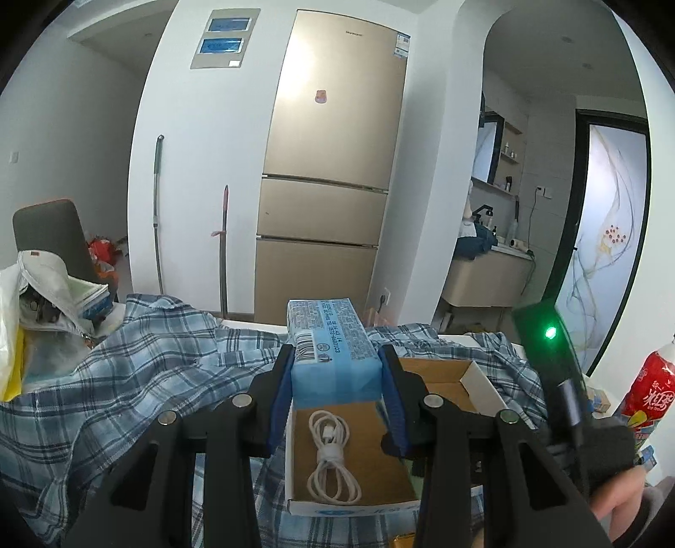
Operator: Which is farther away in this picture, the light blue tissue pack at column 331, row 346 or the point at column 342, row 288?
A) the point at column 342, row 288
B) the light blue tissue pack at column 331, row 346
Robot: A)
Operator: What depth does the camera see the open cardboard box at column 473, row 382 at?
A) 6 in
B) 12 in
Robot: B)
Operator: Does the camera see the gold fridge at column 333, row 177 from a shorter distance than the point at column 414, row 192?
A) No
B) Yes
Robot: B)
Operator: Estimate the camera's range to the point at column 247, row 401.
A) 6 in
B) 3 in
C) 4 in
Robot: B)
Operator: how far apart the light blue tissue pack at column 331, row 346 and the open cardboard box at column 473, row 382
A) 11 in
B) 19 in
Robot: A)
